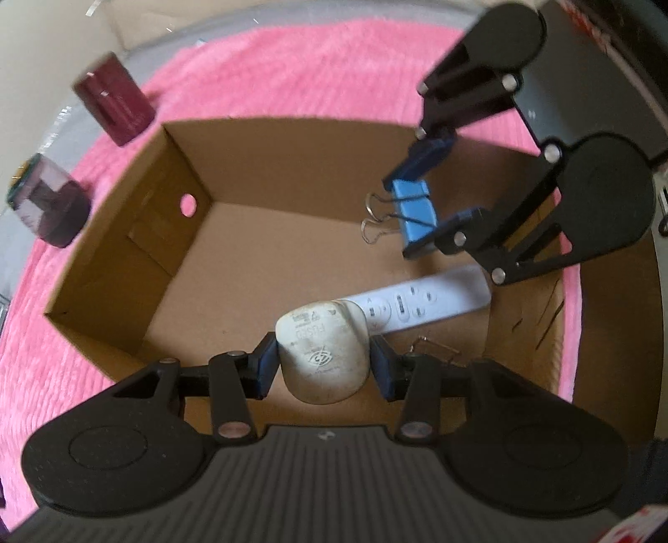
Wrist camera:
Prompt: Which of the spot at [288, 183] and the white remote control at [422, 303] is the camera farther from?
Response: spot at [288, 183]

Prompt: What depth would a depth sensor at the camera report for the open cardboard box at [125, 234] (cm)?
Response: 24.3

Prompt: what is distance of the spot at [421, 405] to the camera
(Unit: cm)
Response: 7.2

Prompt: I want to know how far the dirty white electrical plug at [324, 350] is from the open cardboard box at [125, 234]. (Unit: cm)
Response: 22.1

Prompt: What's the camera's distance to the dirty white electrical plug at [324, 350] (cm)?
Response: 13.5

Prompt: How far from the camera would you say the spot at [537, 191] is (cm)?
Response: 10.4

Prompt: Find the distance between the white remote control at [422, 303] and the spot at [514, 375]. (Unit: cm)
Response: 16.8

Prompt: How far away from the viewer does the spot at [432, 419] sit (cm)?
Response: 6.4

